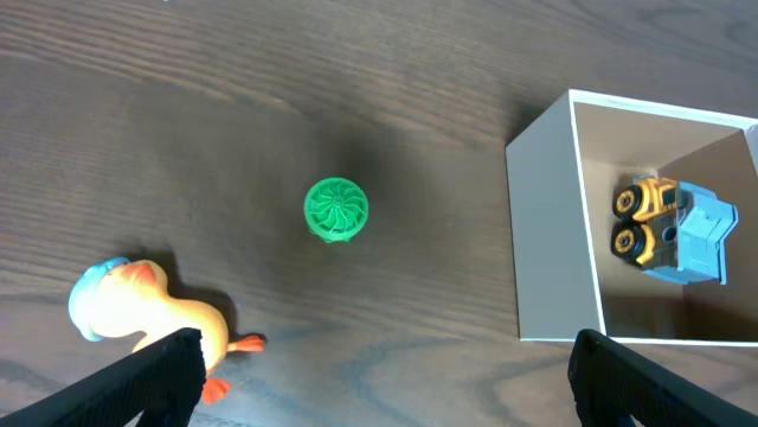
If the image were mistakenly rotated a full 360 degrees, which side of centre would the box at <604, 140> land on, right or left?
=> Right.
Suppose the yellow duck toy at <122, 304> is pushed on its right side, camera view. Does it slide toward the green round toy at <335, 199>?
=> No.
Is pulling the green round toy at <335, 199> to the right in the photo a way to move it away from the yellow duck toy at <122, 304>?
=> Yes.
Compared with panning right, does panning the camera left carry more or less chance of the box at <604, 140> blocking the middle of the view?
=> Less.
